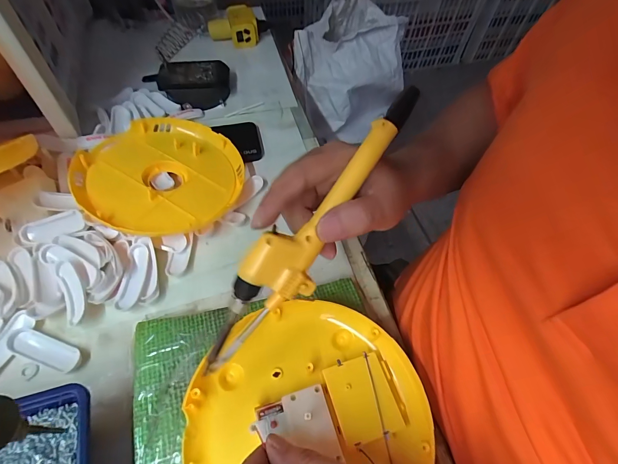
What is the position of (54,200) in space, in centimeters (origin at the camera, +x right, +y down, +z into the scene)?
(-27.4, -3.3, 34.7)

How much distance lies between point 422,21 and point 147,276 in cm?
188.5

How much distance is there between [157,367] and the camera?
0.285m

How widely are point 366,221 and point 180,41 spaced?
1.422 ft

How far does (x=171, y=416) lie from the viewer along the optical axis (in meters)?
0.266

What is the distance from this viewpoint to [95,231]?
347mm

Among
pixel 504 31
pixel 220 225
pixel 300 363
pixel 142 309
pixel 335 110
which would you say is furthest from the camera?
pixel 504 31

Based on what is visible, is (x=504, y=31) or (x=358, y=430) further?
(x=504, y=31)

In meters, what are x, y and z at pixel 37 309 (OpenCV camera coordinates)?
(-0.257, 0.073, 0.307)

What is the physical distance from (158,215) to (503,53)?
8.120ft

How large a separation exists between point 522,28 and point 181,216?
2398 millimetres

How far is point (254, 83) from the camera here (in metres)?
0.553

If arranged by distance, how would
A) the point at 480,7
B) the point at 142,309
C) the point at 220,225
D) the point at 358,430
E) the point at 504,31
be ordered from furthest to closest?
1. the point at 504,31
2. the point at 480,7
3. the point at 220,225
4. the point at 142,309
5. the point at 358,430

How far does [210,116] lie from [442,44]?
1790 millimetres

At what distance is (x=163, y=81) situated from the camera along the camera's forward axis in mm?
493

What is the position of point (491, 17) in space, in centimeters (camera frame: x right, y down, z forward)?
(97.9, -114.9, 173.6)

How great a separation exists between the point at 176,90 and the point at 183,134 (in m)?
0.108

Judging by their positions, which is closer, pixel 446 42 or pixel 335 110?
pixel 335 110

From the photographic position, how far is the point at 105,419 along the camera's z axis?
27.6 cm

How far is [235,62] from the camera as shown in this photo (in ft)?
1.898

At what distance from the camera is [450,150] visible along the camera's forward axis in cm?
31.7

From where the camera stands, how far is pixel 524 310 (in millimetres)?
207

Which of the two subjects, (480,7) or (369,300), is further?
(480,7)
